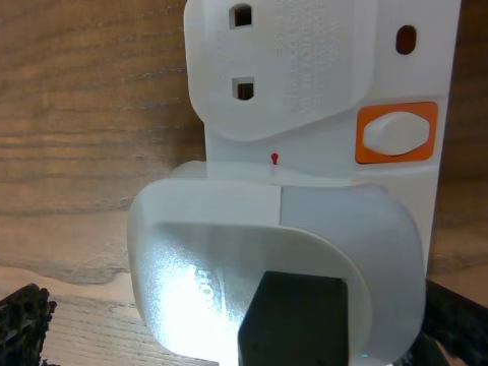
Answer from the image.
Operator: Is the white adapter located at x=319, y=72 sitting left or right of the fingertips?
Robot: right
Operator: The white adapter — how far ahead of the fingertips along the approach axis?
Robot: 14 mm
